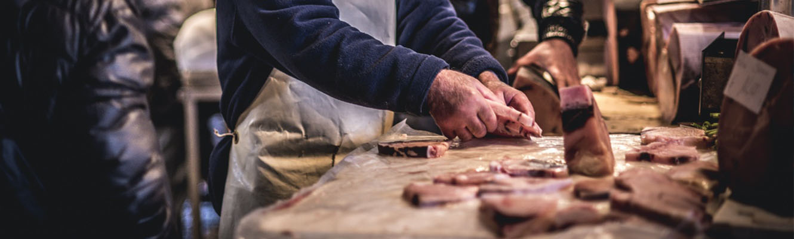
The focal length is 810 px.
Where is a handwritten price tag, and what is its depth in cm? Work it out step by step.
Location: (750, 82)
Endpoints: (748, 109), (751, 55)
Size in pixels = sqrt((751 - 748)^2 + (109 - 55)^2) = 54 px
Physical size ≈ 9.5 cm
Distance from the camera = focal length * physical size / size in pixels = 810 * 9.5 / 54 = 142.5 cm
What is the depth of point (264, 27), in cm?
191.1
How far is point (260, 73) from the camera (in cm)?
213.0
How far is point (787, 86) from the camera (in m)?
1.37
